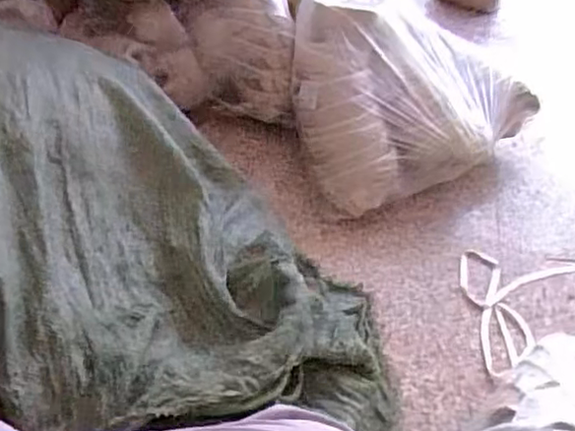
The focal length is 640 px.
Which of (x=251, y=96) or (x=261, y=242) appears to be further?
(x=251, y=96)

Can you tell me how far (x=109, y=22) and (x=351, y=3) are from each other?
1.487 ft

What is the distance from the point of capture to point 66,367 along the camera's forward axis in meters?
0.748

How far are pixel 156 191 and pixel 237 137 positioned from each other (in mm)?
353

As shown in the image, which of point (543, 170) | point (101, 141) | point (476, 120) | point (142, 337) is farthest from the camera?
point (543, 170)

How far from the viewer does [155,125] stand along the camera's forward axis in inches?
37.57

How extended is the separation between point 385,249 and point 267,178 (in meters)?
0.254

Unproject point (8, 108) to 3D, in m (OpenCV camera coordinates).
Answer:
(-0.369, -0.142, 0.818)

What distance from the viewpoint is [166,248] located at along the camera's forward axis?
3.122ft

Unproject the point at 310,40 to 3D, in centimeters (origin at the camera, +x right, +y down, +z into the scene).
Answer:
(4.0, -31.6, 111.8)

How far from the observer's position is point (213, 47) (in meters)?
1.163

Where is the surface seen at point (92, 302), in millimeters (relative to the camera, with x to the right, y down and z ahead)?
(-253, 109, 827)

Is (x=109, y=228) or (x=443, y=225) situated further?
(x=443, y=225)

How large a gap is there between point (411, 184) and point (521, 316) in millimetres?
276

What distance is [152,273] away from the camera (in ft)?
3.051

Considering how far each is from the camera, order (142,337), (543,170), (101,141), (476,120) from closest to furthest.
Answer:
(142,337) → (101,141) → (476,120) → (543,170)

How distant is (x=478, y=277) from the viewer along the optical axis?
110.5 cm

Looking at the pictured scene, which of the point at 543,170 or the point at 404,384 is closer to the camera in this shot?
the point at 404,384

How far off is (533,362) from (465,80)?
0.552 m

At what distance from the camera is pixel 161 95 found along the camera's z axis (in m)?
1.054

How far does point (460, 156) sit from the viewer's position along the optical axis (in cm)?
113.9

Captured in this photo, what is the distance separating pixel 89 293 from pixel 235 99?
20.36 inches

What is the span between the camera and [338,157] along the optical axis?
1.115 m
